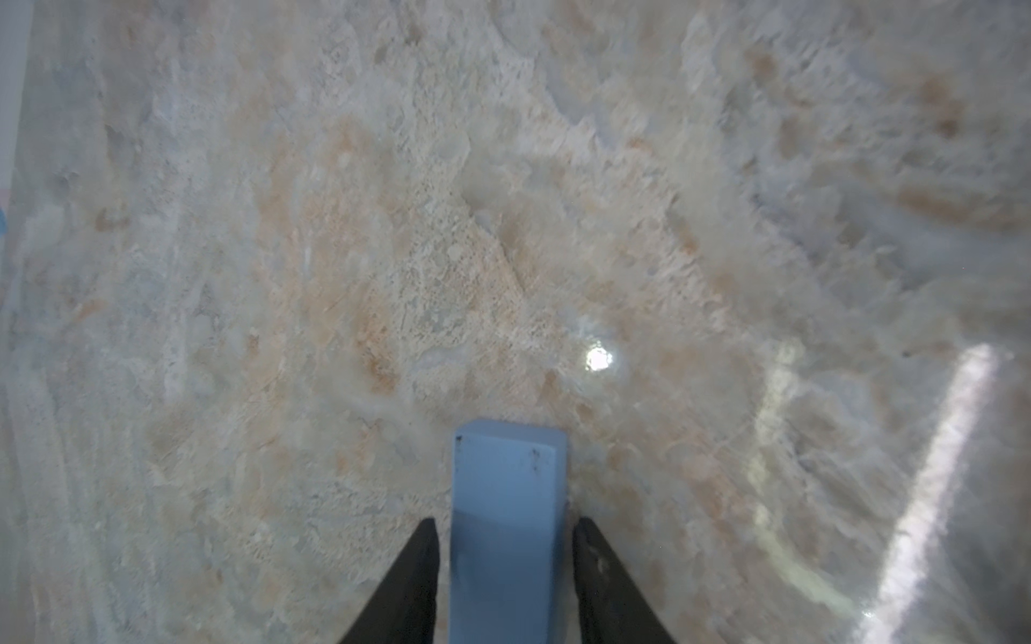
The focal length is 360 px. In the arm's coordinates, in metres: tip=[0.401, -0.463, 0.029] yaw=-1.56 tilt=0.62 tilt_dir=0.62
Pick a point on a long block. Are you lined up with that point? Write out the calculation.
Long block: pixel (505, 479)
Spot straight below the gripper: (508, 531)
Offset right in the picture ≈ 0.002 m
Offset up in the picture ≈ 0.015 m
Picture right, in the arm's axes = (cos(yaw), sin(yaw)) = (cos(-1.56), sin(-1.56)) = (0.011, -1.000)
Picture up, in the arm's axes = (-sin(yaw), cos(yaw)) = (1.000, 0.011)
Move = offset right · picture right + offset up · picture up = 0.002 · (0.011, -1.000) + 0.015 · (1.000, 0.011) = (0.015, -0.002) m
Target = tip + move = (0.401, -0.463) + (0.015, -0.002) = (0.416, -0.465) m
Length of the move = √(0.015² + (-0.002)²) = 0.015 m
Lined up (within 0.02 m)? 0.015 < 0.02, so yes
